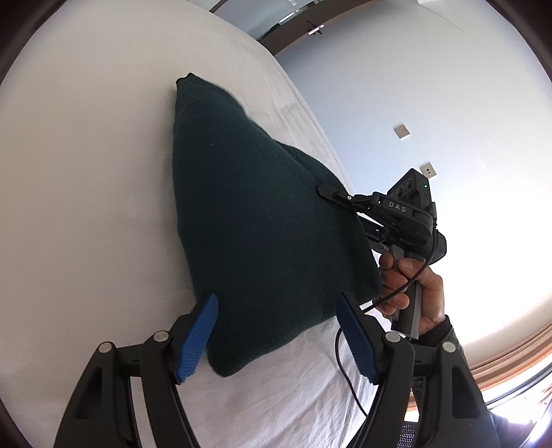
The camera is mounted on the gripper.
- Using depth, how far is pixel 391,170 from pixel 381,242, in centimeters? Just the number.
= 112.5
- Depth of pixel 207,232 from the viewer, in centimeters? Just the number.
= 14.0
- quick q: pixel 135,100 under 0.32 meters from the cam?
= yep
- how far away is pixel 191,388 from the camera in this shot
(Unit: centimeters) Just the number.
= 11.0
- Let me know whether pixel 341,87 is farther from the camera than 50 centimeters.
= yep
